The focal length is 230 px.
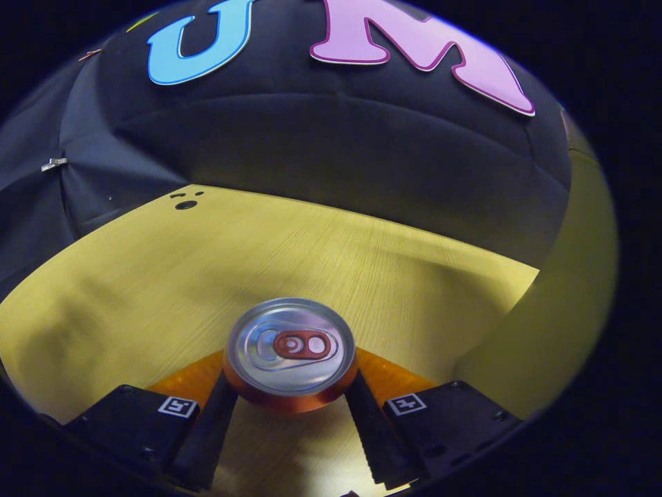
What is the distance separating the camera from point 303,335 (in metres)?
0.086

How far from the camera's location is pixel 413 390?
78 millimetres

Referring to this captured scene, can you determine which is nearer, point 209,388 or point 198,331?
point 209,388

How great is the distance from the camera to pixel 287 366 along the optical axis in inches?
2.96

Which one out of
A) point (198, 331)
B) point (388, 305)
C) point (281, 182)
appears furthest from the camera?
point (281, 182)

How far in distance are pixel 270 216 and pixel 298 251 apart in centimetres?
13.8

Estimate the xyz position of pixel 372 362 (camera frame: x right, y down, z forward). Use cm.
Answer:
(2.8, 7.4, 11.2)

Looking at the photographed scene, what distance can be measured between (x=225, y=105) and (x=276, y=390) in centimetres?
48.4

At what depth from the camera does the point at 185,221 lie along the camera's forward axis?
371 mm

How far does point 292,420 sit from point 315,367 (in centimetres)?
11.2

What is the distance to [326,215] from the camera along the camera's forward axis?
0.449m

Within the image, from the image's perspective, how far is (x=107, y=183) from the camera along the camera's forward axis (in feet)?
1.358

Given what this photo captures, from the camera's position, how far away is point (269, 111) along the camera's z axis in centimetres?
31.4

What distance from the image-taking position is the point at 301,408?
0.235 ft

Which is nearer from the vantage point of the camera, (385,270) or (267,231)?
(385,270)

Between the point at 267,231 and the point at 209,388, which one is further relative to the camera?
the point at 267,231

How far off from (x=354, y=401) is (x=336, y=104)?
394 millimetres

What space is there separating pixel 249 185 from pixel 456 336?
0.542 meters

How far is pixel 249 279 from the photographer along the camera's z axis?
26.5cm

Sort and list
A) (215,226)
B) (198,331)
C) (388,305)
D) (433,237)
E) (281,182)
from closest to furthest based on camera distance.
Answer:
(198,331)
(388,305)
(215,226)
(433,237)
(281,182)

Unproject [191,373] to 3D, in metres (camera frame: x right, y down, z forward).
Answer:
(-0.069, 0.075, 0.080)

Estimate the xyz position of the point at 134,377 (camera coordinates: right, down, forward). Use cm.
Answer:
(-17.9, 14.2, 11.0)

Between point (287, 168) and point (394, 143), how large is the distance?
226 mm
